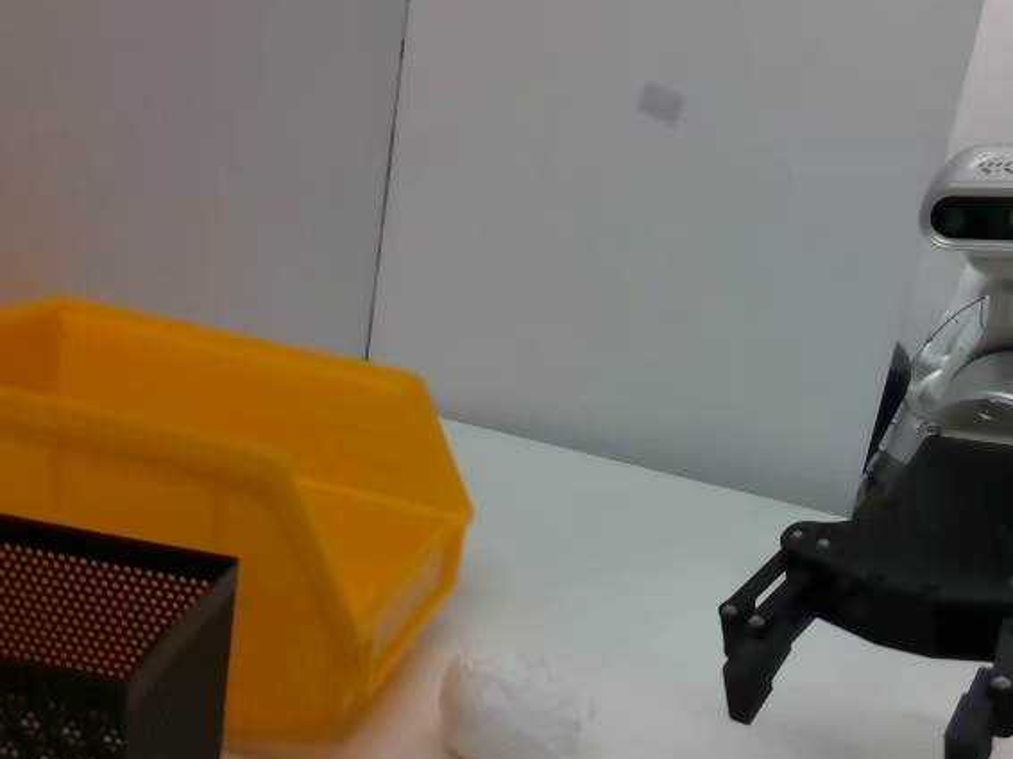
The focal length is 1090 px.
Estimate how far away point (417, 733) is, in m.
0.443
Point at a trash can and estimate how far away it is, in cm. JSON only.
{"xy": [233, 514], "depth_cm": 38.5}
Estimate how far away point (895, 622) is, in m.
0.336
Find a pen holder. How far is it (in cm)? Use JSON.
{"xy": [88, 709], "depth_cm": 25.0}
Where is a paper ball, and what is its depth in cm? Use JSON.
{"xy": [512, 709], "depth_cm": 42.2}
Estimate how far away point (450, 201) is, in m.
0.843
